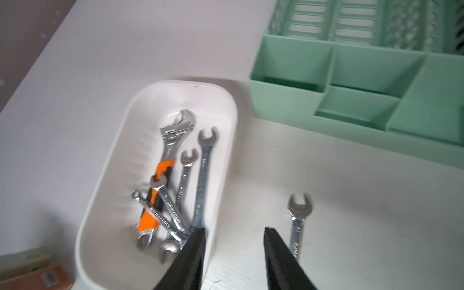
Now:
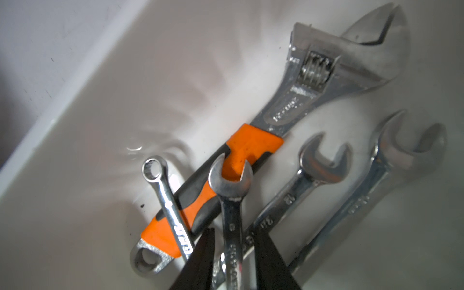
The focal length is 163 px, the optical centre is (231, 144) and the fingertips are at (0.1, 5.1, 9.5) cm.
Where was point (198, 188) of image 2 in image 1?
[151, 192]
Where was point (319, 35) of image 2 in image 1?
[167, 127]
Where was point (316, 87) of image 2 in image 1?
[174, 140]
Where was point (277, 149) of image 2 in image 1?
[172, 164]
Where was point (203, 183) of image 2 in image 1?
[152, 189]
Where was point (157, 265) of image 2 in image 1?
[148, 241]
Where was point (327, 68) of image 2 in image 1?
[173, 134]
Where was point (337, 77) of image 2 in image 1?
[177, 134]
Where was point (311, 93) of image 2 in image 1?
[173, 142]
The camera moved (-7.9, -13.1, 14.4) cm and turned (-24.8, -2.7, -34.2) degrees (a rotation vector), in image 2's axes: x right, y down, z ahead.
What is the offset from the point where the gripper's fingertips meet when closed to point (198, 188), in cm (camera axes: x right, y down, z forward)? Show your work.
Match in image 1: (151, 192)
Lens distortion: small
Without the rotation = (151, 192) rotated by (24.8, 2.7, 34.2) degrees = (166, 72)
Parallax in y = 72 - 188 = -116 px
Pixels from centre = 72 - 144 = -72 px
Depth = (focal length * move down - pixels from centre * move ahead) / parallax = (163 * (-13.1) - (-72) * 14.4) / (-116) = (-2135.3 - (-1036.8)) / (-116) = -1098.5 / (-116) = 9.5 cm
Right of the camera ~ -1.9 cm
Down from the camera ~ 2.4 cm
Offset = (right, down, depth) - fingertips = (-1.9, 2.4, 9.5) - (0.1, 5.1, 9.5) = (-2.0, -2.7, 0.0) cm
If I closed now, would that point be between the fingertips? no
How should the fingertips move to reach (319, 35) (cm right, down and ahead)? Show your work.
Match in image 1: (167, 127)
Lens distortion: small
Without the rotation = (167, 127) rotated by (24.8, 2.7, 34.2) degrees = (211, 12)
Parallax in x = 211 - 319 = -108 px
Pixels from centre = 211 - 231 = -20 px
Depth = (focal length * move right - pixels from centre * move ahead) / parallax = (163 * (-7.9) - (-20) * 14.4) / (-108) = (-1287.7 - (-288)) / (-108) = -999.7 / (-108) = 9.3 cm
Right of the camera ~ 5.0 cm
Down from the camera ~ -5.8 cm
Offset = (right, down, depth) - fingertips = (5.0, -5.8, 9.3) - (0.1, 5.1, 9.5) = (4.9, -10.9, -0.2) cm
If I closed now, would that point be between the fingertips? no
